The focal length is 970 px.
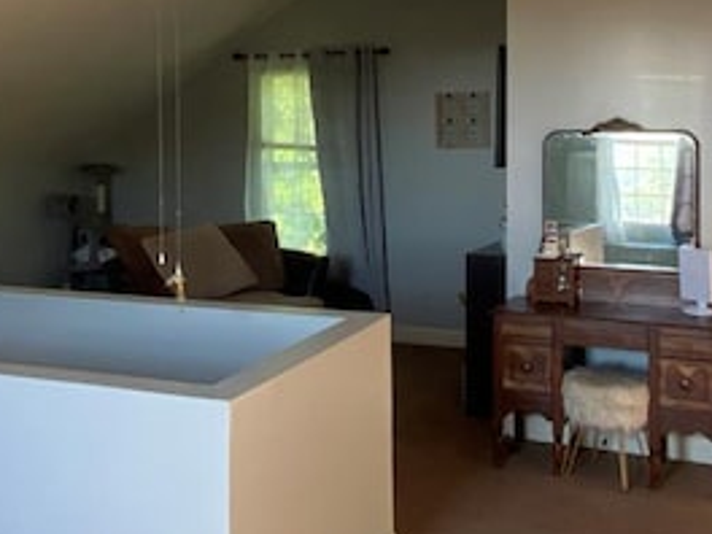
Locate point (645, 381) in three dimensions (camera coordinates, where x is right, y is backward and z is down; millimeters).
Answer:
(1211, -4108, 464)

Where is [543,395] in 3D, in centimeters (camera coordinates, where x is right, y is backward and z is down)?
(80, -421, 53)

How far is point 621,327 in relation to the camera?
404 cm

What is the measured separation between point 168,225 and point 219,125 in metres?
0.89

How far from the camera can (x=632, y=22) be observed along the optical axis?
4195 mm

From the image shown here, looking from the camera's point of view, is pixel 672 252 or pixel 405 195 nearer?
pixel 672 252

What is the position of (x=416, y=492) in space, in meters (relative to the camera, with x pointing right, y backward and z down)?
(0.25, -4.11, 0.90)

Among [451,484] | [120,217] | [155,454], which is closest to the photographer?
[155,454]

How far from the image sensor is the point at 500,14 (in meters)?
6.16

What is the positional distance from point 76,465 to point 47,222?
4988mm

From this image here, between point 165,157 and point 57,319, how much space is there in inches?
155

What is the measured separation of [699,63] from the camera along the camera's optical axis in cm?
412

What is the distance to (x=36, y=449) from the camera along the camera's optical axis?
2622 mm

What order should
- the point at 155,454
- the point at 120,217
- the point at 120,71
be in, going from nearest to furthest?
the point at 155,454 < the point at 120,71 < the point at 120,217

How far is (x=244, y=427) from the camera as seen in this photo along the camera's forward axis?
2.47 m

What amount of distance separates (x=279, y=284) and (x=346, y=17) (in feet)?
6.20

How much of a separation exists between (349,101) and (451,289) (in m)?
1.46

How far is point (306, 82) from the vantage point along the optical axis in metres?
6.72

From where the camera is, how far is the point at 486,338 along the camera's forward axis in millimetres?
5019

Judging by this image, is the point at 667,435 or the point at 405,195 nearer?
the point at 667,435

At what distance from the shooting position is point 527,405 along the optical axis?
4.24 meters

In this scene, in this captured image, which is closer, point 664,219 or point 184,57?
point 664,219

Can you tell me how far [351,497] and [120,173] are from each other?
5.00m
